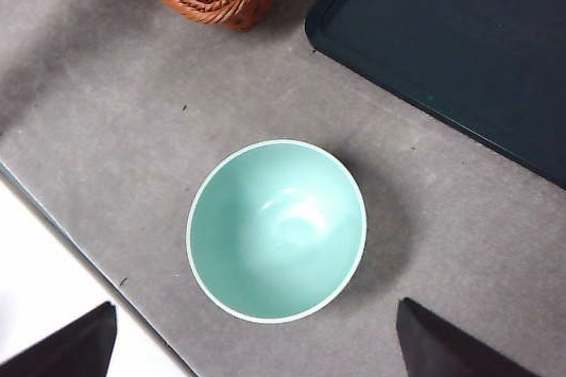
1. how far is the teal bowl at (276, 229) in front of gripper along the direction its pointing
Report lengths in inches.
Approximately 8.7 in
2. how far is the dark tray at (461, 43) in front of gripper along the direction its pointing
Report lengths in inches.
Approximately 10.5 in
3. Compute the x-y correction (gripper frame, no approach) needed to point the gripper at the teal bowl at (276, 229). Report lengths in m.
Right 0.014 m, then down 0.078 m
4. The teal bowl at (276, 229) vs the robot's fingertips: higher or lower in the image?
Higher
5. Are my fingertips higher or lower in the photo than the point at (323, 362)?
Higher
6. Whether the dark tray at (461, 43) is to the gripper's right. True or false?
True
